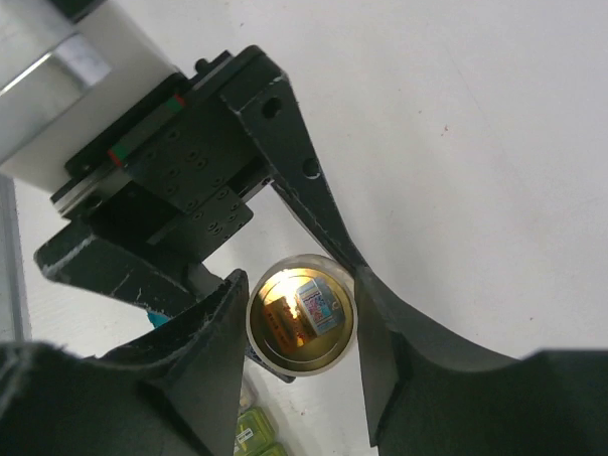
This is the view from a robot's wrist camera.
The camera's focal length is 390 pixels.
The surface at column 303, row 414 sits 0.297 m from the camera.
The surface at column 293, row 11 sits 0.404 m from the camera.
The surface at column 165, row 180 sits 0.142 m from the camera.
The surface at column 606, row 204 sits 0.308 m from the camera.
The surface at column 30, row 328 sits 0.350 m from the camera.
